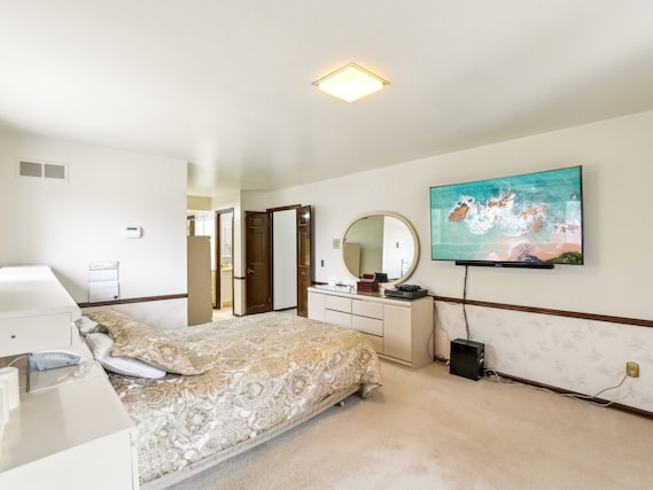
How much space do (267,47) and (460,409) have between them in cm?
299

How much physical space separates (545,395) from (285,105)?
3.37m

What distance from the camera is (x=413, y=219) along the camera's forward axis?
399 centimetres

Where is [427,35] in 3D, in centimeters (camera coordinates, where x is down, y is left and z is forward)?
(-106, -51, 160)

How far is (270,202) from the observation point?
6214 mm

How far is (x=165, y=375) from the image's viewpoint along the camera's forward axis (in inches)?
75.4

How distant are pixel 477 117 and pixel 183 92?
2285mm

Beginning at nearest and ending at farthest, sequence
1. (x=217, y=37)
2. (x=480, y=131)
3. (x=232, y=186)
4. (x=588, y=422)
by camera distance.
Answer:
(x=217, y=37) < (x=588, y=422) < (x=480, y=131) < (x=232, y=186)

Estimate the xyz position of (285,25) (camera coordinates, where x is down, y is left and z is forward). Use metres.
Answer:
(-1.05, 0.20, 1.54)

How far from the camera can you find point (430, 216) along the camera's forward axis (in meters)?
3.70

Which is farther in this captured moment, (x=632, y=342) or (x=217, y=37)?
(x=632, y=342)

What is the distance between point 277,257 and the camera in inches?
248

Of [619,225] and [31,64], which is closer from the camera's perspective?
[31,64]

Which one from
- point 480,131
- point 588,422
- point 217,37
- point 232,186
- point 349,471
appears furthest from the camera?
point 232,186

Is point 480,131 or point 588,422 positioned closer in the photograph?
point 588,422

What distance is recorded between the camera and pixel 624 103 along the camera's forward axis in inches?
93.1

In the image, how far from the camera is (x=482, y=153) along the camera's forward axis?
11.2ft

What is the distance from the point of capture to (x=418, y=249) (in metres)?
3.92

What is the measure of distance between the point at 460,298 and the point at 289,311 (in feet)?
12.2

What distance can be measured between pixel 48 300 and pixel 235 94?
5.44ft

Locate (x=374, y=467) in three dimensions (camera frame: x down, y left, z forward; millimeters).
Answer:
(1384, -301, 1981)

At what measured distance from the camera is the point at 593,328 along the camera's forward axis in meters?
2.75

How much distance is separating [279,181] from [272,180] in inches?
5.5
